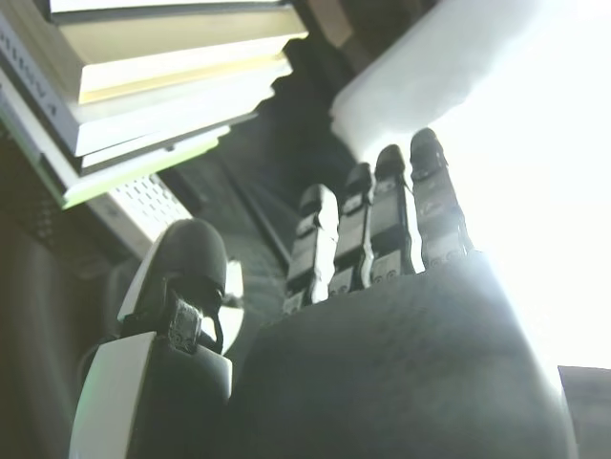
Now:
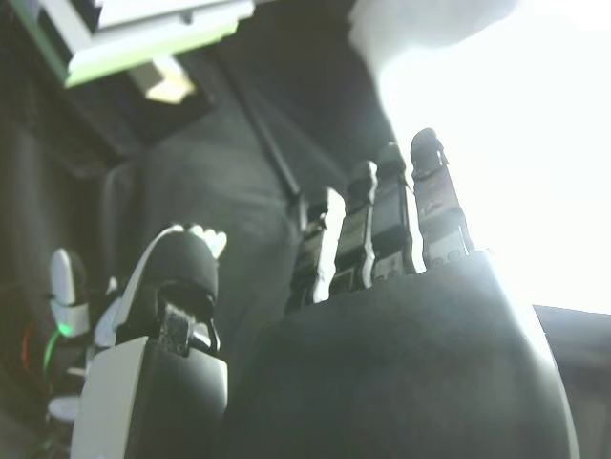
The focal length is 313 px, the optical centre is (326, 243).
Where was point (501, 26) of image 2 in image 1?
[460, 109]
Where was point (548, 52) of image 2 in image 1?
[506, 125]
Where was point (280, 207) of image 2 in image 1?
[277, 286]
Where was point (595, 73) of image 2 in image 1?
[553, 138]
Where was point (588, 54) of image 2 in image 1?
[542, 123]
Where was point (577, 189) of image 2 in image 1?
[566, 242]
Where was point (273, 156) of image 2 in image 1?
[270, 237]
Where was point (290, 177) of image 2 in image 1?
[288, 255]
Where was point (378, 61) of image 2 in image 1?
[358, 147]
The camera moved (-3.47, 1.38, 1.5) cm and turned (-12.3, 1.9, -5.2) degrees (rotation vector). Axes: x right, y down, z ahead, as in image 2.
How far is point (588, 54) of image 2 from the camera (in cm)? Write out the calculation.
In image 1: (542, 123)
Lens distortion: too large to triangulate
Depth ≈ 48.3 cm
